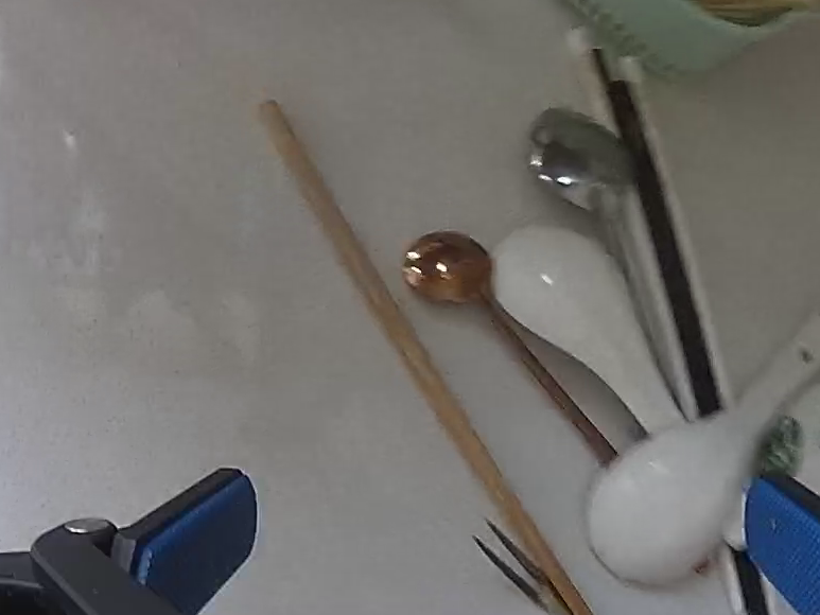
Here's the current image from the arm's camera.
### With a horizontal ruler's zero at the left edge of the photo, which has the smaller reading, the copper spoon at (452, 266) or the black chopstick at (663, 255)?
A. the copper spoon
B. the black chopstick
A

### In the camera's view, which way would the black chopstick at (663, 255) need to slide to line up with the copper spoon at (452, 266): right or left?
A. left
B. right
A

